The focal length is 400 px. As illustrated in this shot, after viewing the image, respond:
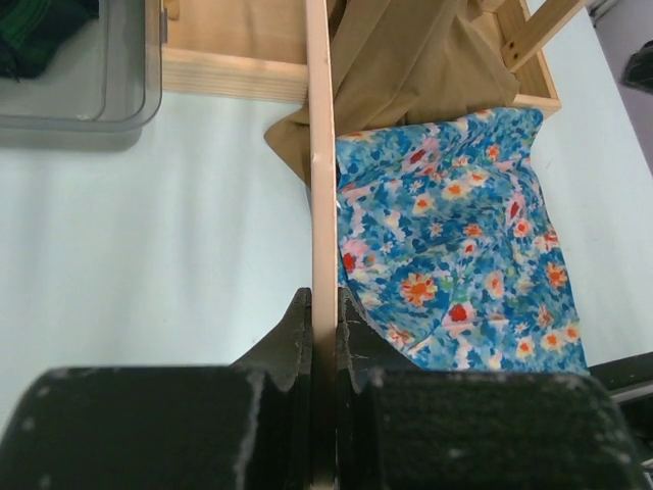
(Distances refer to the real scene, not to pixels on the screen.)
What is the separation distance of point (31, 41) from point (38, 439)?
505 millimetres

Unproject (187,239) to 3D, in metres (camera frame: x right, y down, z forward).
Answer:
(-0.144, -0.009, 0.401)

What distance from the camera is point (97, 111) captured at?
1.335 feet

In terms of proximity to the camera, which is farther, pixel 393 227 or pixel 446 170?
pixel 446 170

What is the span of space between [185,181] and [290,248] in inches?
5.16

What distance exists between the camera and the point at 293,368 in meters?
0.077

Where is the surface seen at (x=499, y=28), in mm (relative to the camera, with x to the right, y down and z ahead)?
(289, -375, 673)

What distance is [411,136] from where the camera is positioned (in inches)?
17.56

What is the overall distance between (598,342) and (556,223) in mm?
179

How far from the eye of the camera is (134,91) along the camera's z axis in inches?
16.65

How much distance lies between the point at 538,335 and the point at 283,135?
0.408 metres

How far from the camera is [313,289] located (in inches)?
4.21

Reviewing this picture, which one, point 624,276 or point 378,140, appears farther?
point 624,276

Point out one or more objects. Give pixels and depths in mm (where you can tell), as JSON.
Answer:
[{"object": "wooden hanger", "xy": [320, 153]}, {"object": "brown garment", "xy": [408, 61], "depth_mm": 405}]

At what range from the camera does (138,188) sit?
39.8 cm

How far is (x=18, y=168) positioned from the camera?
36.5cm

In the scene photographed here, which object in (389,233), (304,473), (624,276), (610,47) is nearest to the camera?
(304,473)

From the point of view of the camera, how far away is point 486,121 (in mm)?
517
